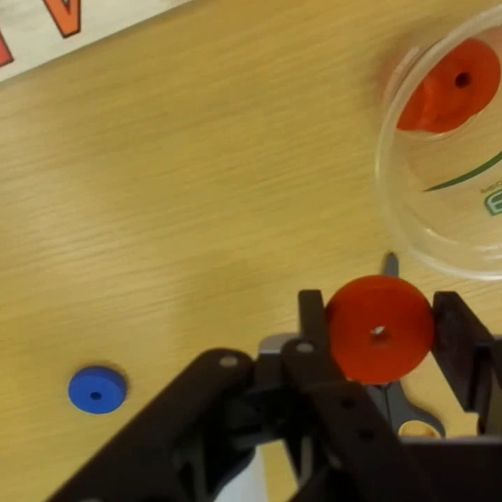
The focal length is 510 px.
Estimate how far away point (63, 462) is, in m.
0.40
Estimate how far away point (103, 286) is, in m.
0.32
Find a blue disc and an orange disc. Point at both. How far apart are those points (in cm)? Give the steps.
Blue disc: at (96, 390), depth ≈ 34.9 cm
Orange disc: at (376, 299), depth ≈ 16.1 cm
Gap in the image plane ≈ 17.7 cm
Depth gap = 34.9 − 16.1 = 18.8 cm
Total distance = √(gap in the image plane² + depth gap²) = √(17.7² + 18.8²) = 25.8 cm
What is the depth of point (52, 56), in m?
0.24
